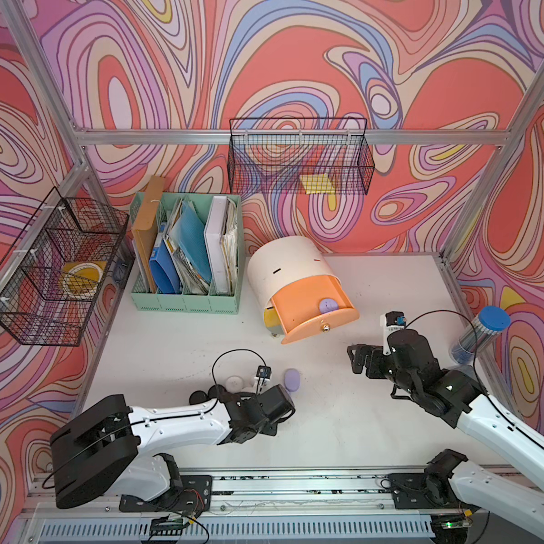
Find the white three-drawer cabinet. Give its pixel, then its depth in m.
(274, 265), 0.921 m
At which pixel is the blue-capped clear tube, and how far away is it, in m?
(491, 322), 0.805 m
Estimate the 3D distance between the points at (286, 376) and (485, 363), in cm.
59.0
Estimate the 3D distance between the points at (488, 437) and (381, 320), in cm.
29.5
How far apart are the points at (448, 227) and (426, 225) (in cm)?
8.4
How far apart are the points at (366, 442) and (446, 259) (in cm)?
78.2
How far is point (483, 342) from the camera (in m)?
0.854
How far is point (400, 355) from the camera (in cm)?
60.4
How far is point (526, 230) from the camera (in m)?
0.872
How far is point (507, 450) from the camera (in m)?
0.482
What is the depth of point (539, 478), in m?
0.459
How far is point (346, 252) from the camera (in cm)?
125.5
